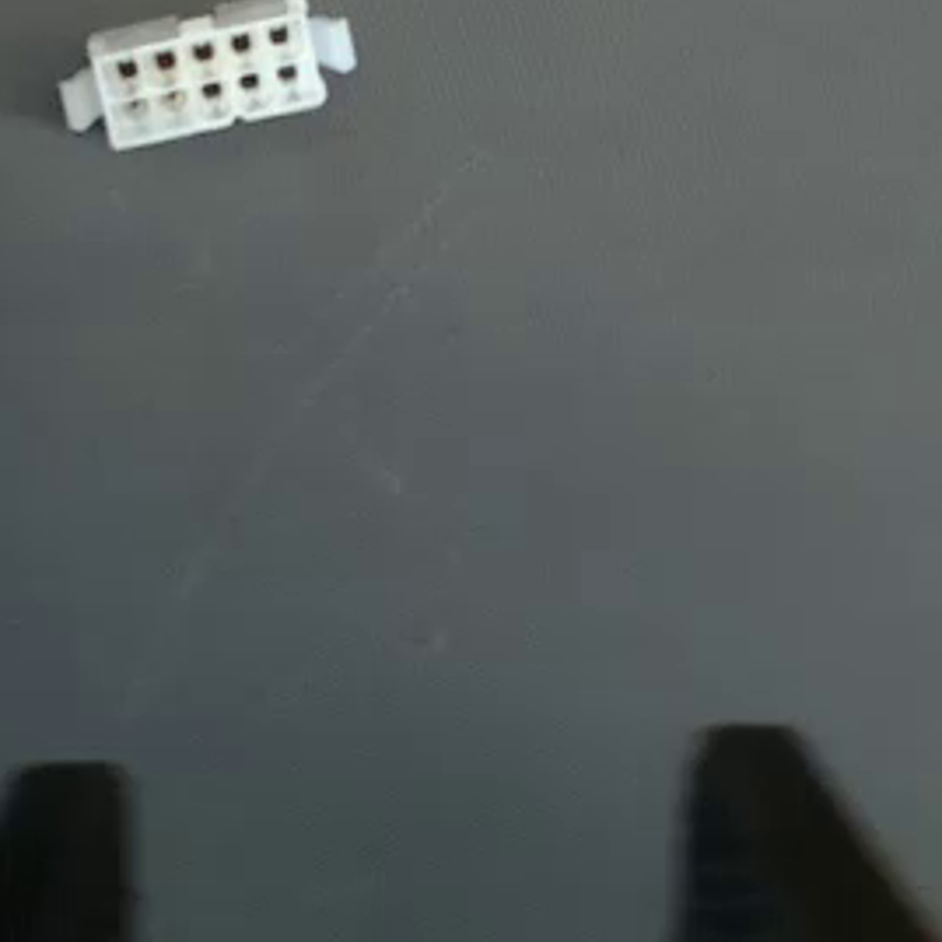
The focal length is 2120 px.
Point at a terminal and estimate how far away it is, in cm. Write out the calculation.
Position in the image: (204, 75)
Opposite edges: (65, 103), (349, 39)
Size in the image = √((349 − 65)² + (103 − 39)²) = 291 px
Real size ≈ 3.3 cm
Distance from the camera = focal length × real size ÷ size in the image = 2120 × 3.3 ÷ 291 = 24.0 cm
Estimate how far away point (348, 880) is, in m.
0.263
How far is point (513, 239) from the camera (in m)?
0.250
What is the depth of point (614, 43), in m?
0.246
